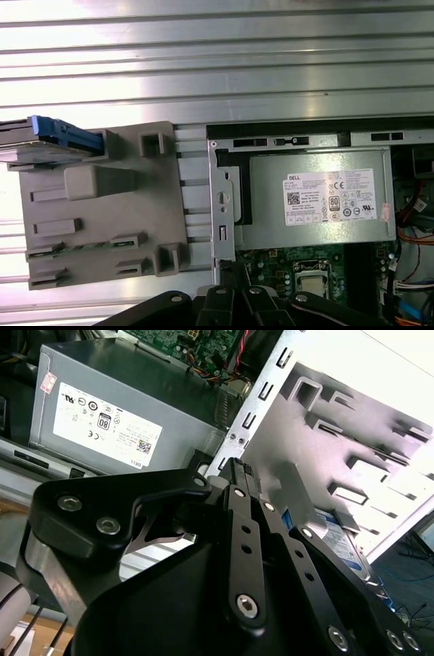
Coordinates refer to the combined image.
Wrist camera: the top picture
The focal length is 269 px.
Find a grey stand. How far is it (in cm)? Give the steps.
Position in the image: (102, 217)
Opposite edges: (23, 214), (182, 196)
Size in the image = √((182 − 23)² + (214 − 196)²) = 160 px
Physical size ≈ 21.8 cm
Depth = focal length × physical size ÷ size in the image = 269 × 21.8 ÷ 160 = 36.7 cm
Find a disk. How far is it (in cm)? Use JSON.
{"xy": [61, 132], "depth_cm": 24.2}
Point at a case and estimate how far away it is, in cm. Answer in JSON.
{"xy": [224, 197], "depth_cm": 20.6}
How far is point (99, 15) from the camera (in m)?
0.383
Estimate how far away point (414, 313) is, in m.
0.318
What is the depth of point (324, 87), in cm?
38.7
